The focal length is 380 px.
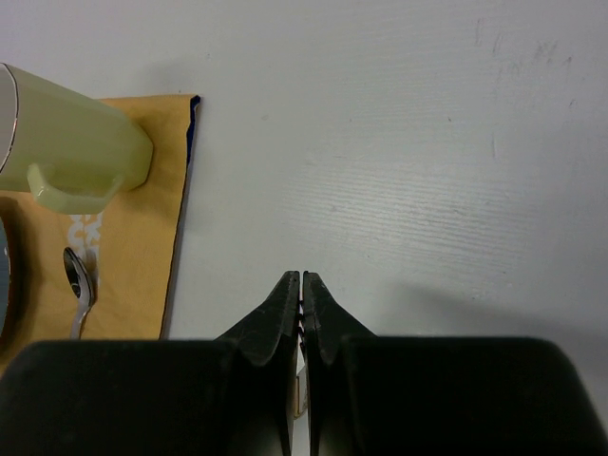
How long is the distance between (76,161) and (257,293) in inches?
6.17

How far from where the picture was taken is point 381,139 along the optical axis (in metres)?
0.224

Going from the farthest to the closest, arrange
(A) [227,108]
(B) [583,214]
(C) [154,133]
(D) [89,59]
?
(D) [89,59] > (C) [154,133] > (A) [227,108] > (B) [583,214]

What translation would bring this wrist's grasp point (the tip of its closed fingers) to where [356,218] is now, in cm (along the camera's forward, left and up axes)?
(7.9, -3.4, 2.5)

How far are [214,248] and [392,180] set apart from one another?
14.3 centimetres

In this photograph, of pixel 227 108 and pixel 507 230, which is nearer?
pixel 507 230

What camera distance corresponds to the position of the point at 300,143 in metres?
0.251

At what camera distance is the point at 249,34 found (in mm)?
281

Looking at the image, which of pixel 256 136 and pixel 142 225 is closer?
pixel 256 136

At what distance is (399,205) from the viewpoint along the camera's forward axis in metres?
0.215

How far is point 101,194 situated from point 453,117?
257mm

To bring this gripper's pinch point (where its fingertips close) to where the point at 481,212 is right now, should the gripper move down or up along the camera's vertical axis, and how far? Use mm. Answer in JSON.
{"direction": "up", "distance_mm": 28}

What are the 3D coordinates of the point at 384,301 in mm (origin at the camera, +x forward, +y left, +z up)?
(216, -48, -43)

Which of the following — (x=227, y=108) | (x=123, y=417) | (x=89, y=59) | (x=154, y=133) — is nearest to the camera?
(x=123, y=417)

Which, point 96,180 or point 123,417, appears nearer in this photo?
point 123,417

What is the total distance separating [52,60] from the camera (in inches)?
16.82

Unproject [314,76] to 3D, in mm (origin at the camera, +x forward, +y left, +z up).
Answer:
(250, -10, 100)

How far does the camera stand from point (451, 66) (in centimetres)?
20.6

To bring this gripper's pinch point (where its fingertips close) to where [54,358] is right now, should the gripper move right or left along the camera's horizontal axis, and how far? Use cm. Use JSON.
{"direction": "left", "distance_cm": 2.2}

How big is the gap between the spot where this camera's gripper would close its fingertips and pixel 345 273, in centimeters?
8.5

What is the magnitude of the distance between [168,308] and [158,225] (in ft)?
0.226

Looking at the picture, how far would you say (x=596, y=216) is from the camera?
0.169 metres

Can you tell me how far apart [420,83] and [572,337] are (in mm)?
152

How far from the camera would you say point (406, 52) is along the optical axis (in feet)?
0.720

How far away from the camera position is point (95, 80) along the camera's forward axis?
37.9cm

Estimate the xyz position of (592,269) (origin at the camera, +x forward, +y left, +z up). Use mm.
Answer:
(168, -133, -19)

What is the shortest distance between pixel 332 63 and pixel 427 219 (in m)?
0.120
